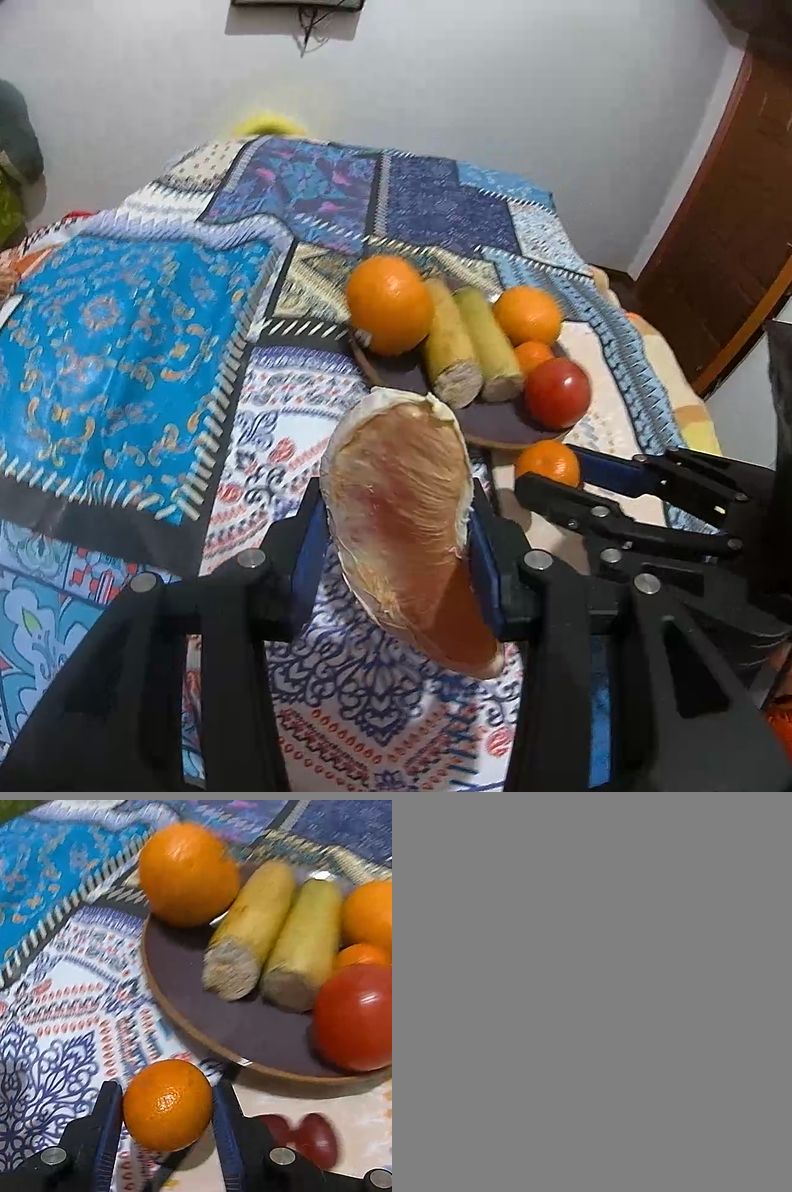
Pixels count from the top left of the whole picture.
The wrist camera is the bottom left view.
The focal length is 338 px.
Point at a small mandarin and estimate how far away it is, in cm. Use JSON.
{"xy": [168, 1106], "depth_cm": 9.7}
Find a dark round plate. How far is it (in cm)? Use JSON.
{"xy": [228, 1027], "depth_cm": 16.5}
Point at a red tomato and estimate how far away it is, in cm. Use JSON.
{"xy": [364, 1016], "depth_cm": 11.8}
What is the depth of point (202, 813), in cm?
33.9
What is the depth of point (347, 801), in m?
0.344
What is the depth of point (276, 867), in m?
0.210
